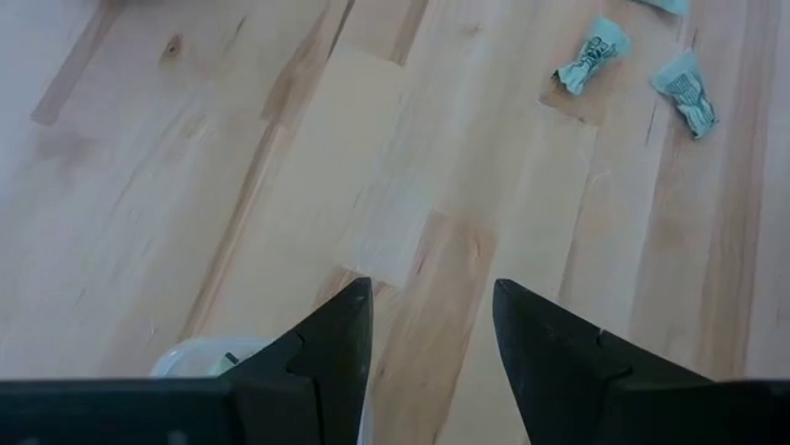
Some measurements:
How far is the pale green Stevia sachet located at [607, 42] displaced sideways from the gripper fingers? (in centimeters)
12.4 centimeters to the right.
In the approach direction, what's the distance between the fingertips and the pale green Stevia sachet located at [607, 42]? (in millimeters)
~184 millimeters.
